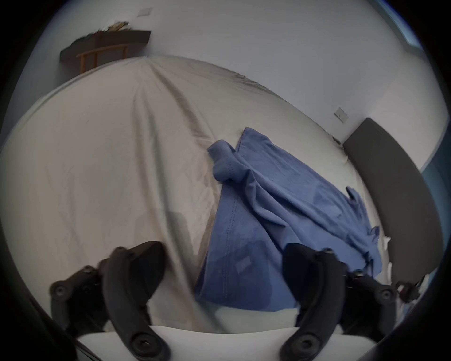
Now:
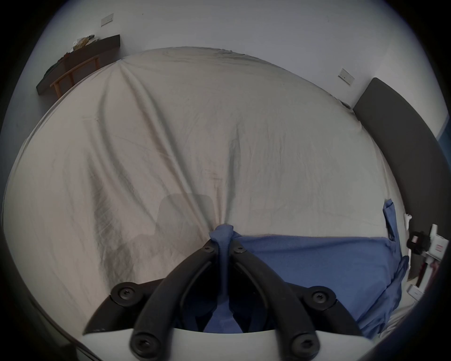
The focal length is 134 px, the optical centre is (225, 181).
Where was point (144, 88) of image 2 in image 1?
[178, 92]
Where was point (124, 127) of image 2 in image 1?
[168, 116]
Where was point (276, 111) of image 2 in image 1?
[278, 135]
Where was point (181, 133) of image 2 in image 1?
[215, 134]
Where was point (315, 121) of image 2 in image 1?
[306, 148]
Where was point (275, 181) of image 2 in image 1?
[276, 178]
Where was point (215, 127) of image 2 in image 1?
[238, 137]
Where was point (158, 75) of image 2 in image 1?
[188, 84]
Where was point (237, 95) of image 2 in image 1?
[251, 118]
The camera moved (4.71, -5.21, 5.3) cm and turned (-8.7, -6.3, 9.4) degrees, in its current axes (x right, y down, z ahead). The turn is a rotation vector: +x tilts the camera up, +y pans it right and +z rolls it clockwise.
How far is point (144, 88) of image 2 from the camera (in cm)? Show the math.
Same point in image 1: (178, 92)
Lens distortion: too large to triangulate
Depth by eye ≈ 21.4 cm
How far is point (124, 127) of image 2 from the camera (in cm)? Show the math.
Same point in image 1: (168, 116)
Lens distortion: too large to triangulate
Depth by eye ≈ 14.8 cm
